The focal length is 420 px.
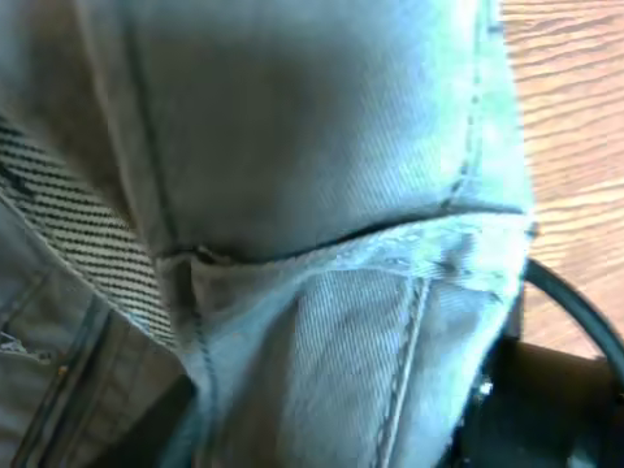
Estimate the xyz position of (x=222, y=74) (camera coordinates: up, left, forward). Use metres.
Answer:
(0.033, 0.018, 0.085)

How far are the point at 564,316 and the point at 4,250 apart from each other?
38.6 cm

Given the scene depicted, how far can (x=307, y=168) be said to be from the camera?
3.29 inches

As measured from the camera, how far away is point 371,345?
82mm

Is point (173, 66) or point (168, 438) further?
point (173, 66)

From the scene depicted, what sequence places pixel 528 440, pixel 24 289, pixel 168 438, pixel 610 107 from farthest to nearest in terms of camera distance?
1. pixel 610 107
2. pixel 24 289
3. pixel 528 440
4. pixel 168 438

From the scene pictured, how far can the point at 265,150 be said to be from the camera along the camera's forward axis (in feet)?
0.278

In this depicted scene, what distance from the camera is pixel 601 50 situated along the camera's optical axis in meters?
0.314

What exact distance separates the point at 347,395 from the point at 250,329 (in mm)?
22

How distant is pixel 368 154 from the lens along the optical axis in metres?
0.083

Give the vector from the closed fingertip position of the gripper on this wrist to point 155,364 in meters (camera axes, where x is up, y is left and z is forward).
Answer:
(-0.034, 0.072, 0.118)

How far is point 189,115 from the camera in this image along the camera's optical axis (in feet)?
0.282

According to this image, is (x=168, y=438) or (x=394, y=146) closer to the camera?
(x=168, y=438)

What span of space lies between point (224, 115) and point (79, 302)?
5.87 inches

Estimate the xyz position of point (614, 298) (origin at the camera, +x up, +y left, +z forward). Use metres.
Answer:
(-0.055, -0.257, 0.381)

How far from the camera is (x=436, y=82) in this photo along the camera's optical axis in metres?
0.085

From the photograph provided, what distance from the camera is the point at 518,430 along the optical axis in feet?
0.470

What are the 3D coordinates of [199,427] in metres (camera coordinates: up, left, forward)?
(-0.035, 0.020, 0.075)

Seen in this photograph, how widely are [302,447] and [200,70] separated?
3.01 inches

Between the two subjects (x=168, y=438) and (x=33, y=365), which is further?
(x=33, y=365)

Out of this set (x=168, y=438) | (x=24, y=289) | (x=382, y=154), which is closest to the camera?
(x=168, y=438)

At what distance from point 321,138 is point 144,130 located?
0.037 m

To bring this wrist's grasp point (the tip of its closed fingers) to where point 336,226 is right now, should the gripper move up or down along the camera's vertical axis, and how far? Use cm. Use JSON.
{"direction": "up", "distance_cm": 3.5}

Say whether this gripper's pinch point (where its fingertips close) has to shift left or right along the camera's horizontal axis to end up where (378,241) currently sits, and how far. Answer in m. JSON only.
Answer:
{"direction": "right", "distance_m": 0.022}

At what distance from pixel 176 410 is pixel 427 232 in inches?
2.24

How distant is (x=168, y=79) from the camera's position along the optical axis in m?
0.085

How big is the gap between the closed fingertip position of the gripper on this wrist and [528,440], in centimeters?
9.7
